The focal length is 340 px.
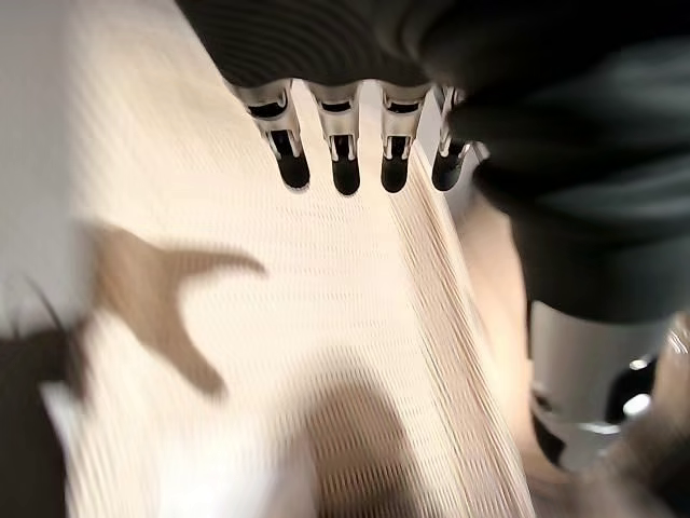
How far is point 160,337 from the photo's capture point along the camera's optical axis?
24.9 centimetres

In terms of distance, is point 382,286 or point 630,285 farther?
point 382,286

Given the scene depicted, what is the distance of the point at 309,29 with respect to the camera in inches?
2.87

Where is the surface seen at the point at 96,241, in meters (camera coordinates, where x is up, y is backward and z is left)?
(0.027, -0.246, 0.186)

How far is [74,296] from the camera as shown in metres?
0.230

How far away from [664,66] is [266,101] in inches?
3.84

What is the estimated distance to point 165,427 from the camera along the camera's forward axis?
9.19 inches

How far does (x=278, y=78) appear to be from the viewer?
0.088 m

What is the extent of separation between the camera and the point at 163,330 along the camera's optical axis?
252 mm

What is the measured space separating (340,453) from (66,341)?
216 millimetres

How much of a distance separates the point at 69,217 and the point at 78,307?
6.6 centimetres

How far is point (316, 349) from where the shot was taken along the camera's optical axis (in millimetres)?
303

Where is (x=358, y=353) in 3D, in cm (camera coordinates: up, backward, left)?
(-7.2, -32.1, -0.6)

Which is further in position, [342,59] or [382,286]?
[382,286]

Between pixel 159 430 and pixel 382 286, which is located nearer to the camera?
pixel 159 430

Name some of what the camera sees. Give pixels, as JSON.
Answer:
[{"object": "basket", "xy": [323, 312]}]

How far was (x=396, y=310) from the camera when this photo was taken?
353 mm

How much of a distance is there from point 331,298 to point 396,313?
73 millimetres
